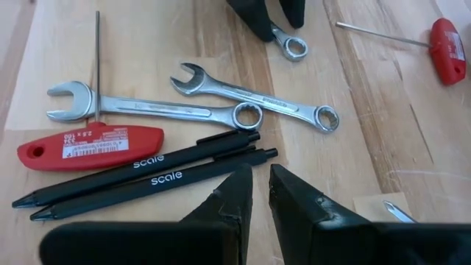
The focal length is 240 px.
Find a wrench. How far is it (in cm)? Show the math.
Position in the image: (202, 85)
Opposite edges: (190, 80), (338, 119)
Apparent size = √((338 - 190)² + (119 - 80)²) = 153 px
Real size ≈ 11.5 cm
Depth = focal length · real size / apparent size = 240 · 11.5 / 153 = 18.0 cm
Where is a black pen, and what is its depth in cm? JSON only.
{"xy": [219, 143], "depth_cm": 15.4}
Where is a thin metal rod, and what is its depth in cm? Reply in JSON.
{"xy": [339, 24], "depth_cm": 22.8}
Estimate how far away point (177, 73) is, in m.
0.18
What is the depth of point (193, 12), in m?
0.20
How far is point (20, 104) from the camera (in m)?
0.15
